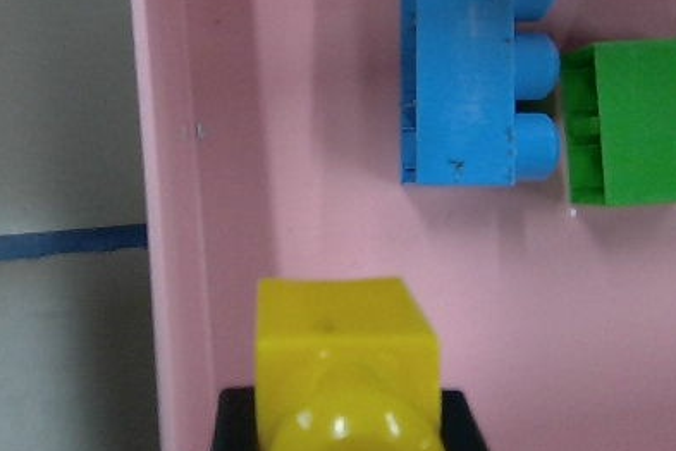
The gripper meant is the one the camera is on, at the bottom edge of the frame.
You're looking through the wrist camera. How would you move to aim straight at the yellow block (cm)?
left by 0.3 centimetres and up by 2.1 centimetres
